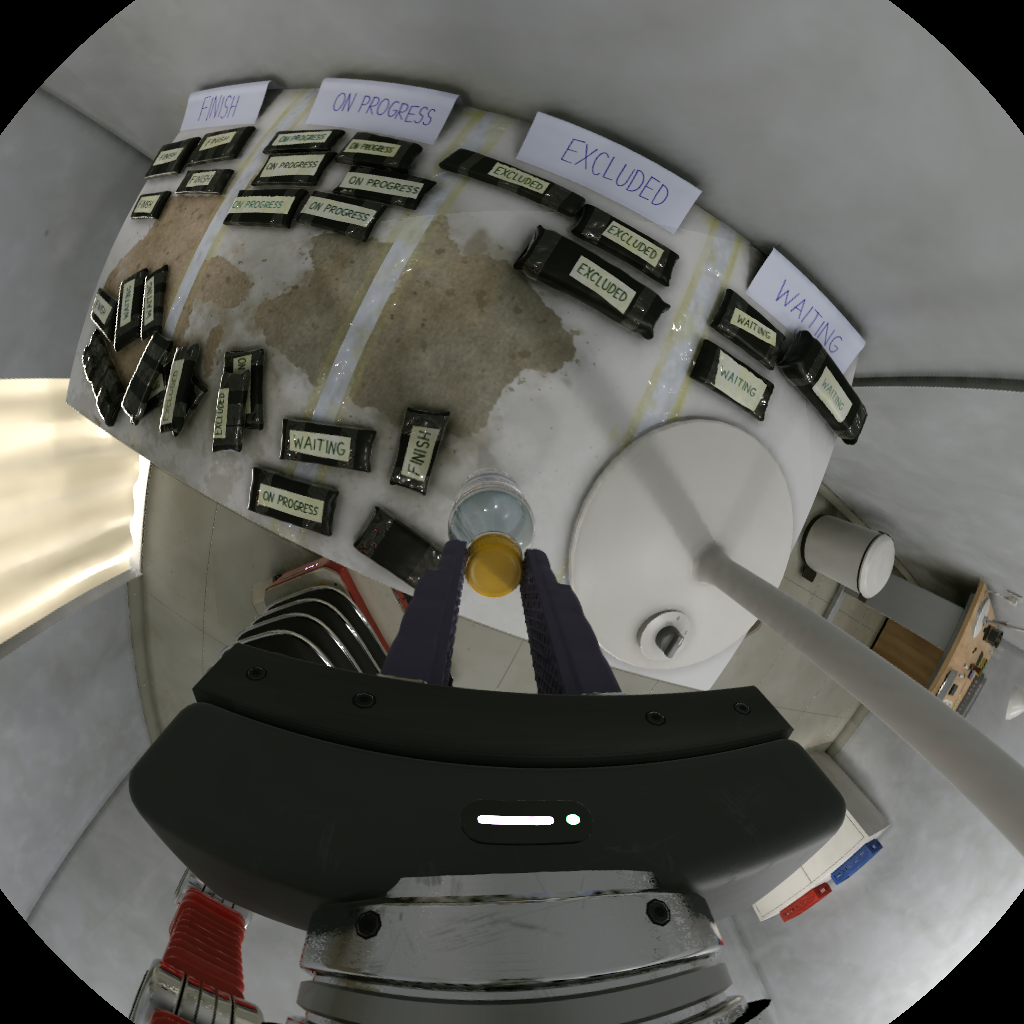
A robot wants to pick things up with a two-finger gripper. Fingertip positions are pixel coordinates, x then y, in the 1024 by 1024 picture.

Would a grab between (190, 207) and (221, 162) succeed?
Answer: No

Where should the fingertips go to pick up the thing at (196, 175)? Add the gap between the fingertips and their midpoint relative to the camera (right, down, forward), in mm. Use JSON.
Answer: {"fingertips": [[194, 200], [215, 167]], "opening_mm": 60, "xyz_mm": [-440, -470, 271]}

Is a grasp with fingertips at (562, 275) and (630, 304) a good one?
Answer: No

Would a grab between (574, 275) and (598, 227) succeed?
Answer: No

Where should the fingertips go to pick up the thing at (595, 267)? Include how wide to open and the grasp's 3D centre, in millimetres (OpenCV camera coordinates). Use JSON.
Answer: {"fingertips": [[595, 328], [620, 264]], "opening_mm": 87, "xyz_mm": [103, -232, 356]}

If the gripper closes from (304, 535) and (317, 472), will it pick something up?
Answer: Yes

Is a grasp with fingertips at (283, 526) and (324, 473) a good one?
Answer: Yes

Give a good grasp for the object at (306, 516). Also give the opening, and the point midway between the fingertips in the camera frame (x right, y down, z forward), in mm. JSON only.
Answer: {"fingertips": [[289, 529], [298, 468]], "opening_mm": 72, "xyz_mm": [-247, -14, 386]}

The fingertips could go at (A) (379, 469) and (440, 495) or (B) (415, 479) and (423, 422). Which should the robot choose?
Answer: A

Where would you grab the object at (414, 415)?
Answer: [[391, 439], [448, 457]]

